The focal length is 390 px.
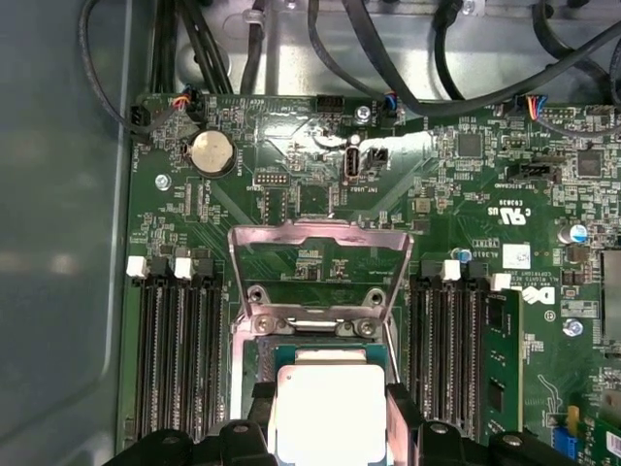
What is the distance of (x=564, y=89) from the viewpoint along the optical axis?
196 mm

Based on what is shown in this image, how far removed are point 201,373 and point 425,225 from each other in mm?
125

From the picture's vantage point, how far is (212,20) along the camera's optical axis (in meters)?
0.206

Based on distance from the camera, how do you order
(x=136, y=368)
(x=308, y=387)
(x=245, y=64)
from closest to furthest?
(x=308, y=387) → (x=136, y=368) → (x=245, y=64)

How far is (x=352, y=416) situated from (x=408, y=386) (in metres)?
0.040

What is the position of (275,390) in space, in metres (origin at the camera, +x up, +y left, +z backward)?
(-0.057, 0.012, -0.142)

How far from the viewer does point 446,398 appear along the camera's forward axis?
0.571ft

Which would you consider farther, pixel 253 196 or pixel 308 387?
pixel 253 196

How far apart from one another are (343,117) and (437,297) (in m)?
0.095

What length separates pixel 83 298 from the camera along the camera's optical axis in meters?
0.153

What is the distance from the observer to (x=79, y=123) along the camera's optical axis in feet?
0.480

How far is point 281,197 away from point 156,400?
110mm

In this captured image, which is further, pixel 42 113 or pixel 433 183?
pixel 433 183

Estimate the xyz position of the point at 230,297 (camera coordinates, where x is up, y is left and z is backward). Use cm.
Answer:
(-2.8, 3.6, -17.9)

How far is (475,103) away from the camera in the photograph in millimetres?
176

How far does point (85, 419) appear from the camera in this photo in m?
0.156

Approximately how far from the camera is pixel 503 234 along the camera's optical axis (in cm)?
18.2

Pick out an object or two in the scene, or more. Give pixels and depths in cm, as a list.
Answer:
- socket (320, 344): 15.7 cm
- hinged metal load plate (320, 263): 18.1 cm
